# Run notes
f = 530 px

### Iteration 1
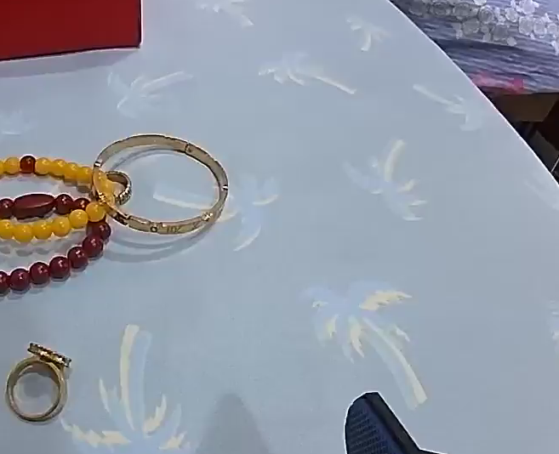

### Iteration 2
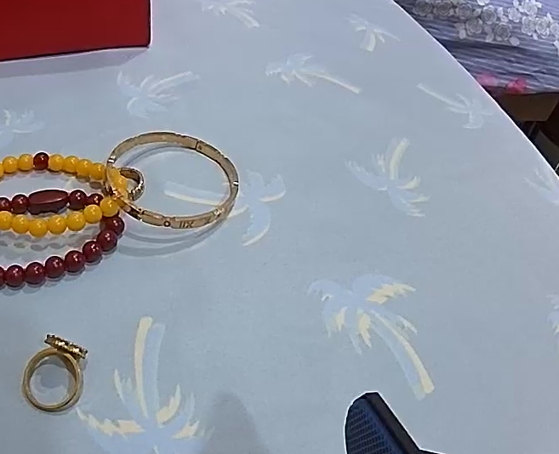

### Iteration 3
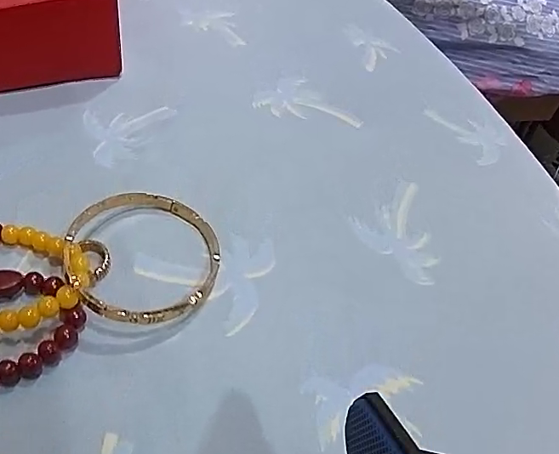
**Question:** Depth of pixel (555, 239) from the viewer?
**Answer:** 23.5 centimeters

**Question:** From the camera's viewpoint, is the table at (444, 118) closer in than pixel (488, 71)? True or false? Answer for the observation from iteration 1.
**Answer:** true

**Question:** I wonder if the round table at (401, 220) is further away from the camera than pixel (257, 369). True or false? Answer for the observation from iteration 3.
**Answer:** true

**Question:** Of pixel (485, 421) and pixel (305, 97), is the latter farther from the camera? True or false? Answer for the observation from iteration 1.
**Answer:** true

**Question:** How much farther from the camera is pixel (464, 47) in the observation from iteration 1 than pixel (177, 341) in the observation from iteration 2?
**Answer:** 43.6 centimeters

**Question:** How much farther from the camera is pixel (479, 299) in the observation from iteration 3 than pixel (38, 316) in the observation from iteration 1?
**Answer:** 3.6 centimeters

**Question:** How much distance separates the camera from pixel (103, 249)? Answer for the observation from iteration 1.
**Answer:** 19.1 centimeters

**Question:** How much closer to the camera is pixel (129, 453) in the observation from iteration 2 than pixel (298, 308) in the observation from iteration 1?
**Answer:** 4.6 centimeters

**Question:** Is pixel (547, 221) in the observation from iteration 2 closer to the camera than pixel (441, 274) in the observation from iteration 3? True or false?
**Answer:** false

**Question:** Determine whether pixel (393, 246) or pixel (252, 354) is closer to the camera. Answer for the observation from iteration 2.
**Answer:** pixel (252, 354)

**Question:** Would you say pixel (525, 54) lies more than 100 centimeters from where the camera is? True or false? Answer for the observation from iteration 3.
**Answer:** false

